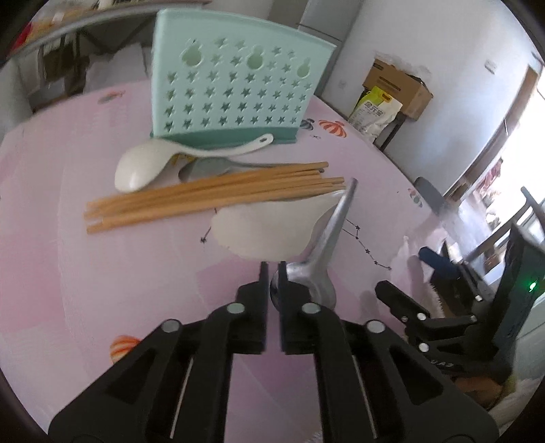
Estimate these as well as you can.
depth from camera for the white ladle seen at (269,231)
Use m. ~0.169 m
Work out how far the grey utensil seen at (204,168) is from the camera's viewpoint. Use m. ~0.183 m
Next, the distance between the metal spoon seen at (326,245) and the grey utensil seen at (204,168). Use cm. ~12.9 cm
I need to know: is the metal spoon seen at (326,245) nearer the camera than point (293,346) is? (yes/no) no
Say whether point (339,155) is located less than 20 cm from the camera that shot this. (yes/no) no
